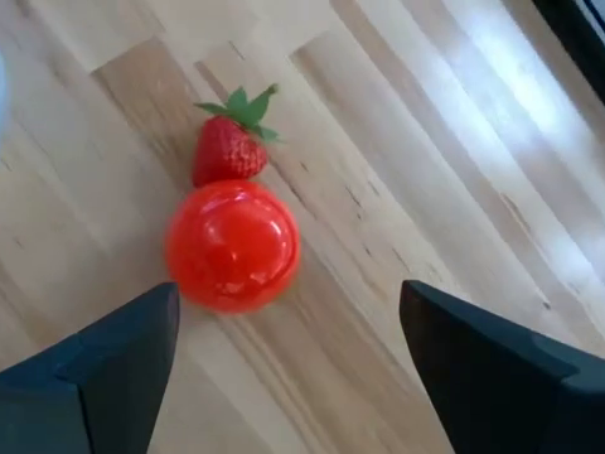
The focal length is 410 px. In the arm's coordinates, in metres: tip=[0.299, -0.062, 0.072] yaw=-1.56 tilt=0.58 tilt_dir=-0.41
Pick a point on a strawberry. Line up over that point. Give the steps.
Strawberry: at (232, 139)
Spot straight below the gripper: (251, 297)
Gap right in the picture ≈ -0.007 m
Gap up in the picture ≈ 0.065 m
Picture right, in the arm's axes = (cos(yaw), sin(yaw)) = (cos(-1.56), sin(-1.56)) = (0.011, -1.000)
Picture up, in the arm's axes = (-sin(yaw), cos(yaw)) = (1.000, 0.011)
Move = gap right × picture right + gap up × picture up = -0.007 × (0.011, -1.000) + 0.065 × (1.000, 0.011) = (0.065, 0.008) m
Target = tip + move = (0.299, -0.062) + (0.065, 0.008) = (0.364, -0.054) m
Distance to move = √(0.065² + 0.008²) = 0.065 m
Lined up before moving (within 0.02 m)? 0.065 ≥ 0.02, so no
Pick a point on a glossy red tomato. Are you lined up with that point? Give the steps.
Glossy red tomato: at (232, 233)
Spot straight below the gripper: (251, 297)
Gap right in the picture ≈ -0.009 m
Gap up in the picture ≈ 0.023 m
Picture right, in the arm's axes = (cos(yaw), sin(yaw)) = (cos(-1.56), sin(-1.56)) = (0.011, -1.000)
Picture up, in the arm's axes = (-sin(yaw), cos(yaw)) = (1.000, 0.011)
Move = gap right × picture right + gap up × picture up = -0.009 × (0.011, -1.000) + 0.023 × (1.000, 0.011) = (0.023, 0.009) m
Target = tip + move = (0.299, -0.062) + (0.023, 0.009) = (0.322, -0.053) m
Distance to move = √(0.023² + 0.009²) = 0.025 m
Lined up (within 0.02 m)? 0.025 ≥ 0.02, so no
